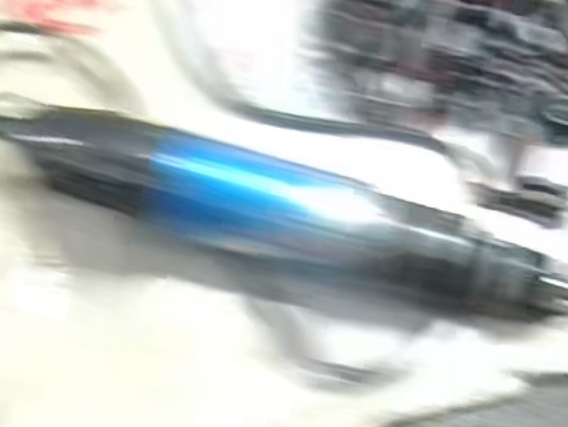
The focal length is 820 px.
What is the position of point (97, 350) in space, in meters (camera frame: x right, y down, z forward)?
(-0.070, 0.052, 0.310)

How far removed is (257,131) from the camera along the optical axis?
13.80 inches

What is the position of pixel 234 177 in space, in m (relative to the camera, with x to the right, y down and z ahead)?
(-0.018, -0.013, 0.306)

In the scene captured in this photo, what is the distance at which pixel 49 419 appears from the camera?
0.30 m

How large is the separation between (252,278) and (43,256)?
82mm

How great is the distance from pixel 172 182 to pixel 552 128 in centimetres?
15.6

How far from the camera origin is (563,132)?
0.34 m

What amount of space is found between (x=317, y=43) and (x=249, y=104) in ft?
0.13

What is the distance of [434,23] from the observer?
0.35 meters

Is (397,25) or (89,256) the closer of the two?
(89,256)

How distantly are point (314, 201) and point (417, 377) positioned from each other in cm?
7.6

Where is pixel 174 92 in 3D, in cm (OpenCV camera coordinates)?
(-4.7, -5.2, 35.4)

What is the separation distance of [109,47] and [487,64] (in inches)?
6.46

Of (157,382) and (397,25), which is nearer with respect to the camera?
(157,382)

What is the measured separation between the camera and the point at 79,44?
367 mm

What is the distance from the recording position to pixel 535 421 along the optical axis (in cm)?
29.9

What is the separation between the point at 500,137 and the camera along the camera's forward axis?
13.24 inches

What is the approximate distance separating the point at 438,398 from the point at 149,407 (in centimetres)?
10.7

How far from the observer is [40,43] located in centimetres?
36.5

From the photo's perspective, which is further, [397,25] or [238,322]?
[397,25]

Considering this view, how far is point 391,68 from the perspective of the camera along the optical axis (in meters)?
0.35
